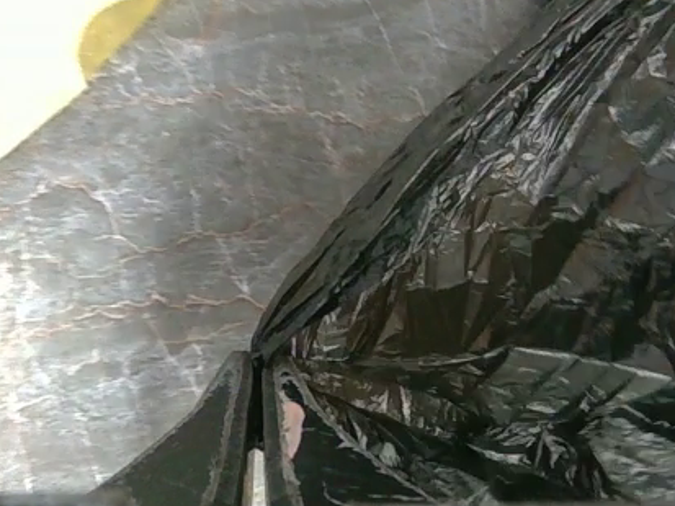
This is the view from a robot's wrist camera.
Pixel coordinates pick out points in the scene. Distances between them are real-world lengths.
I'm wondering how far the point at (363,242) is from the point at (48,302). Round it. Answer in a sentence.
Measured in 3D, the distance from the point at (48,302) to the point at (363,242) is 0.09 meters.
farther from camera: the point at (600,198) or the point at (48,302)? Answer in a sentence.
Ranking the point at (600,198) and the point at (48,302) by depth, the farther comes out as the point at (600,198).
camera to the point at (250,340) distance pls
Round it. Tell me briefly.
The depth at the point at (250,340) is 0.21 meters.
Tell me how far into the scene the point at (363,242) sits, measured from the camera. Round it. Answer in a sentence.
Relative to the camera, the point at (363,242) sits at a depth of 0.20 meters.
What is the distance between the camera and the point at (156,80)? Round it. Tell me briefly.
The depth at the point at (156,80) is 0.20 meters.
